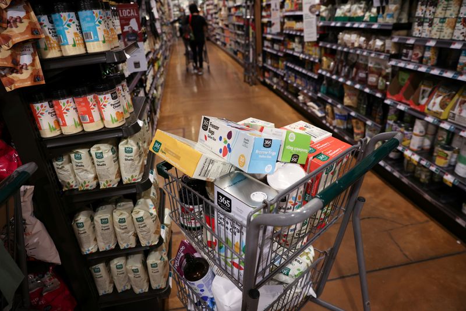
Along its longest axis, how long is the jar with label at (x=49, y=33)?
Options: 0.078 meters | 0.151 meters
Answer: 0.151 meters
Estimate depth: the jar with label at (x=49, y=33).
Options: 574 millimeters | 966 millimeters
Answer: 966 millimeters
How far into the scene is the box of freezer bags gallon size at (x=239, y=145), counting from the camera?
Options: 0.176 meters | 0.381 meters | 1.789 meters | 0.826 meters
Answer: 0.826 meters
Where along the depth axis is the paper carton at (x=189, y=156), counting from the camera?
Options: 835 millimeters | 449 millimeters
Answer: 835 millimeters
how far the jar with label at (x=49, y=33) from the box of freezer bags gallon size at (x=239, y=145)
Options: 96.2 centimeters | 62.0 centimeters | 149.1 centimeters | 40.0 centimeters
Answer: 62.0 centimeters
